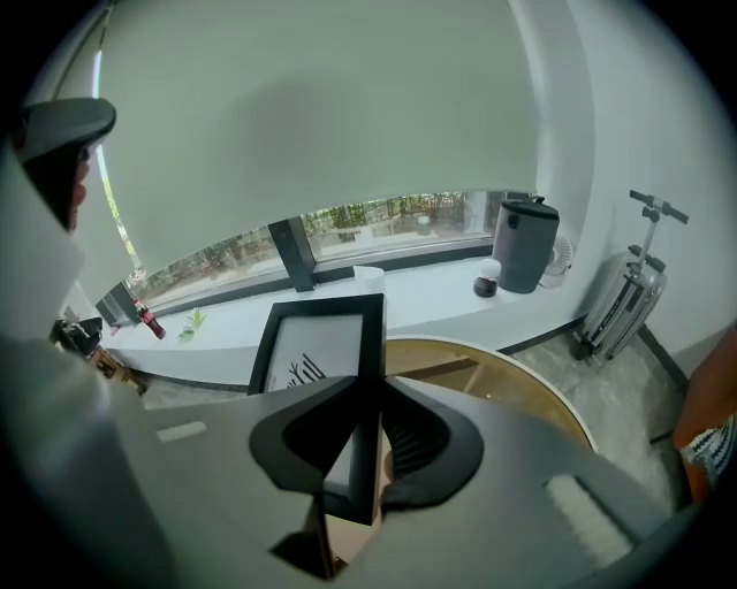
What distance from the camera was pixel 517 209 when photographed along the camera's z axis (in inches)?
13.79

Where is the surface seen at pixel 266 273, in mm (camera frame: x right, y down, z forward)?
(-479, -85, 732)

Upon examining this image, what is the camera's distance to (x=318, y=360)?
11.9 centimetres

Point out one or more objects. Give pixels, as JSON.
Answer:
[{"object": "bottle", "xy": [147, 320]}]

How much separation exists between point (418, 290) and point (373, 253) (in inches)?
10.56

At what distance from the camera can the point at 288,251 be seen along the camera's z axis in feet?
1.786

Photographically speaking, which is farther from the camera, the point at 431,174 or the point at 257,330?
the point at 257,330

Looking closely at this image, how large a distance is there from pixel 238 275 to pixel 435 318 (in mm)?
896

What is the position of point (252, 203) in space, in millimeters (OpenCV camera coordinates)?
(-330, -250, 403)

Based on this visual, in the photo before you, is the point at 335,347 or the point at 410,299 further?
the point at 410,299

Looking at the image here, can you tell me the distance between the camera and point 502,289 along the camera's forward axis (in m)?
0.485

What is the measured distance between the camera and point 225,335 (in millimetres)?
506

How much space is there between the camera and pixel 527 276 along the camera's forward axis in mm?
415

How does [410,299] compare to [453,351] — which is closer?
[453,351]

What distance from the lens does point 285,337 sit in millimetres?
130

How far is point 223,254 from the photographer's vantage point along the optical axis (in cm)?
68.9

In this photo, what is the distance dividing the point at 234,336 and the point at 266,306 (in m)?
0.163

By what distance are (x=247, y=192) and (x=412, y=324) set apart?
0.584m
